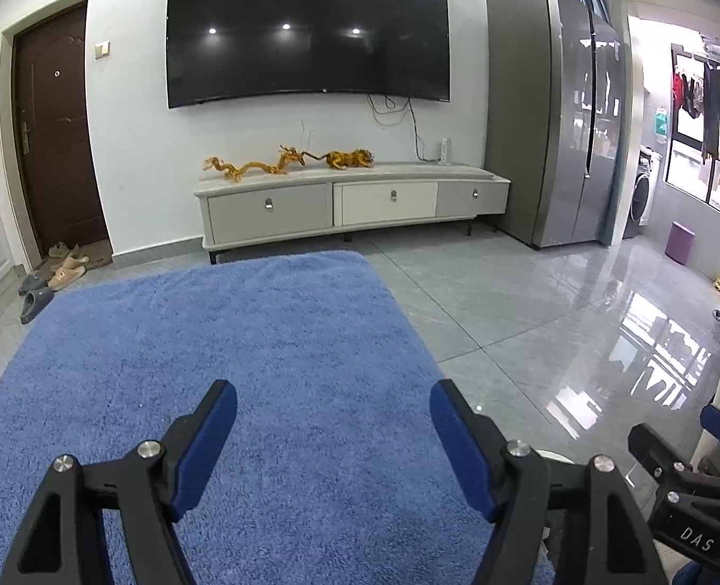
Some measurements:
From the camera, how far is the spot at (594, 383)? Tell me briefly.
The spot at (594, 383) is at a depth of 0.89 m.
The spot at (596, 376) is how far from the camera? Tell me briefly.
The z-distance from the camera to the spot at (596, 376) is 0.92 m.
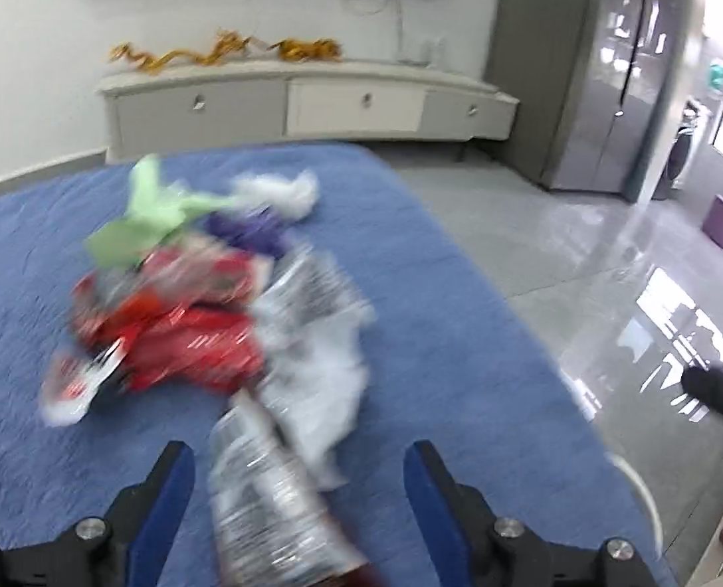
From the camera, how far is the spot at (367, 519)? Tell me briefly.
The spot at (367, 519) is at a depth of 0.15 m.
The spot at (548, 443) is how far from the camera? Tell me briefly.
The z-distance from the camera to the spot at (548, 443) is 0.20 m.
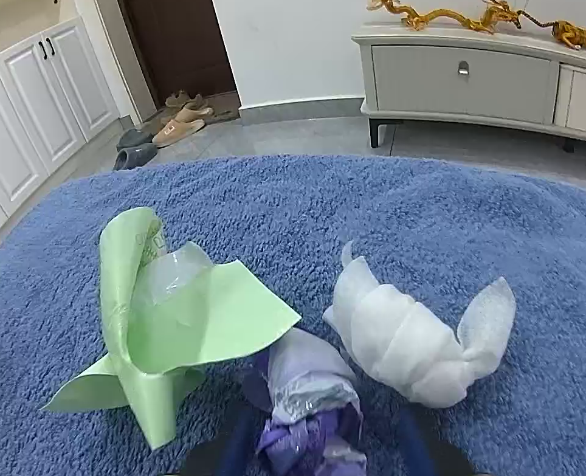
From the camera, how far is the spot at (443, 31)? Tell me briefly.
The spot at (443, 31) is at a depth of 1.00 m.
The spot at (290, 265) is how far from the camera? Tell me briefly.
The z-distance from the camera to the spot at (290, 265) is 0.18 m.
